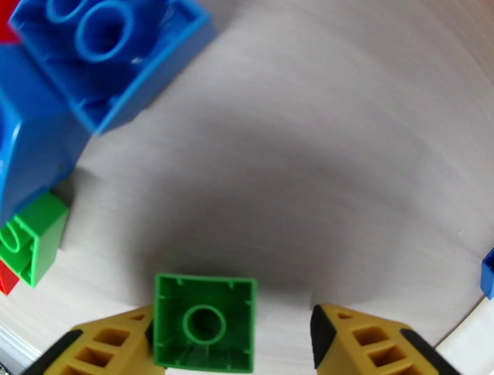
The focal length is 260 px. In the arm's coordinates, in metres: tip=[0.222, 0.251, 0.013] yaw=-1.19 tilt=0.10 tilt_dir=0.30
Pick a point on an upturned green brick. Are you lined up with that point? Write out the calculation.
Upturned green brick: at (205, 322)
Spot straight below the gripper: (251, 310)
Offset right in the picture: about -0.015 m
Offset up in the picture: about 0.010 m (measured in the arm's xy plane; from this camera angle, the point appears below the landing spot)
Picture right, in the arm's axes = (cos(yaw), sin(yaw)) = (cos(-1.19), sin(-1.19)) = (0.372, -0.928)
Picture up, in the arm's axes = (-sin(yaw), cos(yaw)) = (0.928, 0.372)
Move = offset right * picture right + offset up * picture up = -0.015 * (0.372, -0.928) + 0.010 * (0.928, 0.372) = (0.004, 0.018) m
Target = tip + move = (0.222, 0.251) + (0.004, 0.018) = (0.226, 0.269) m
Distance to move = sqrt(0.004^2 + 0.018^2) = 0.018 m
Lined up (within 0.02 m)? 0.018 < 0.02, so yes
